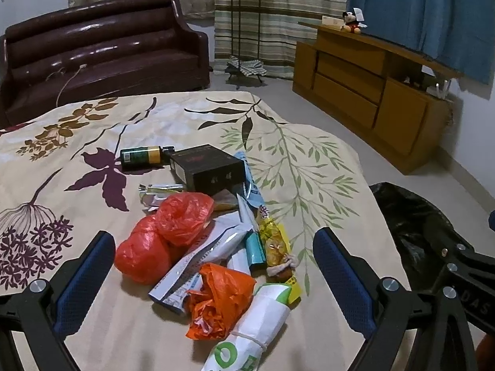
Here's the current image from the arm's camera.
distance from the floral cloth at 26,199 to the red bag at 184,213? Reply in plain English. About 23.3cm, straight-line.
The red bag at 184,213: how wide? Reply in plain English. Around 3.9cm across.
